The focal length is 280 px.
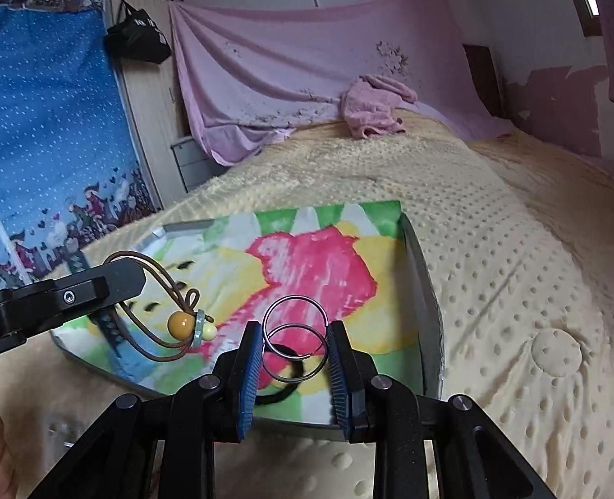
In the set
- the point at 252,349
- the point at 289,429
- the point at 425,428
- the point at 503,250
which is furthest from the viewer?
the point at 503,250

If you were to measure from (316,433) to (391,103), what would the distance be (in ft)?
3.89

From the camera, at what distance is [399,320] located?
0.20 m

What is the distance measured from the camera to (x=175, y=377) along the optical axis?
175 millimetres

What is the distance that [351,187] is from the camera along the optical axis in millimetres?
491

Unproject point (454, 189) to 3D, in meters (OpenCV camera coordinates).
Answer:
(0.248, -0.101, 0.410)

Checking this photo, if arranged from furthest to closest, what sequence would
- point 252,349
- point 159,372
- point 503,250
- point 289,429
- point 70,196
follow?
1. point 70,196
2. point 503,250
3. point 159,372
4. point 289,429
5. point 252,349

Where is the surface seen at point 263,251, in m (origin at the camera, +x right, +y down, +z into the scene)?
(-0.051, 0.003, 0.319)

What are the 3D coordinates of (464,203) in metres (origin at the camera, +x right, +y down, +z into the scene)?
(0.235, -0.070, 0.362)

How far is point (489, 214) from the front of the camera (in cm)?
31.8

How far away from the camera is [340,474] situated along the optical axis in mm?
106

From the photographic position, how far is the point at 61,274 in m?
0.32

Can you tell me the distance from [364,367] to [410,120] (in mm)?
1110

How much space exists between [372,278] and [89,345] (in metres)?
0.29

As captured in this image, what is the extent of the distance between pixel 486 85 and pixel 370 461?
1778 millimetres

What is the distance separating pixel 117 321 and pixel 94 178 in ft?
3.22

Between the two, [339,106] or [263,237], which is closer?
[263,237]

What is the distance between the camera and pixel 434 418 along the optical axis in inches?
2.48

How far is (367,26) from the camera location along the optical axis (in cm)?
117.0

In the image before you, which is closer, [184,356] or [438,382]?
[438,382]

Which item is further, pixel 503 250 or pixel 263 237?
pixel 263 237

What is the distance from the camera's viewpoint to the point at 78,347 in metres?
0.20

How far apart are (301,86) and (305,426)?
1.48 meters
